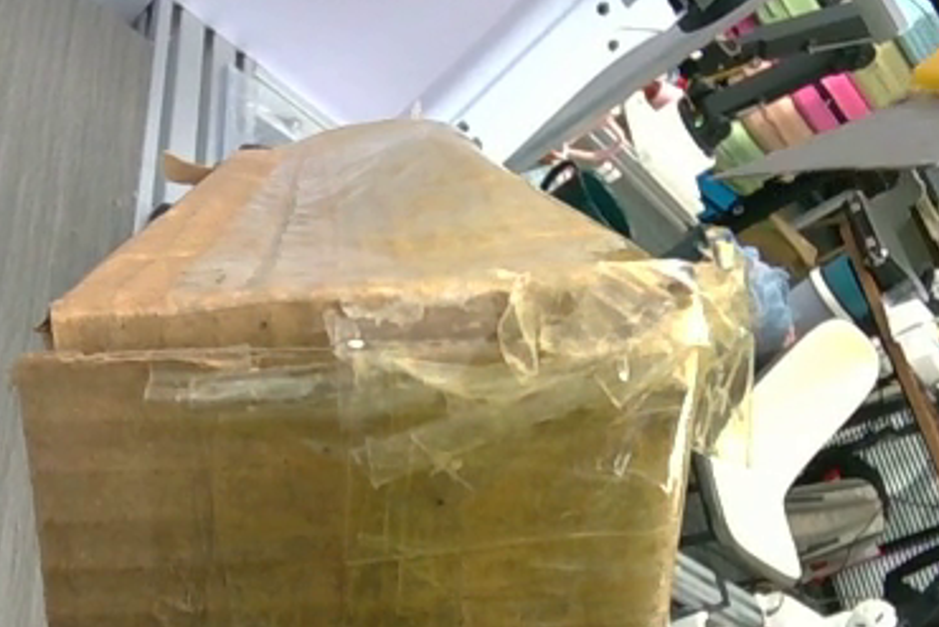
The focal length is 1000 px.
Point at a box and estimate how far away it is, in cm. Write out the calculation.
Pixel: (366, 562)
Endpoints: (44, 581), (668, 581)
Span in pixels = 668 − 44 = 624 px
Physical span ≈ 5.1 cm
Depth = focal length × physical span / span in pixels = 1000 × 5.1 / 624 = 8.2 cm
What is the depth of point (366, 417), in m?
0.08
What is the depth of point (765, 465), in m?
2.46
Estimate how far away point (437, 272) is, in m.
0.08
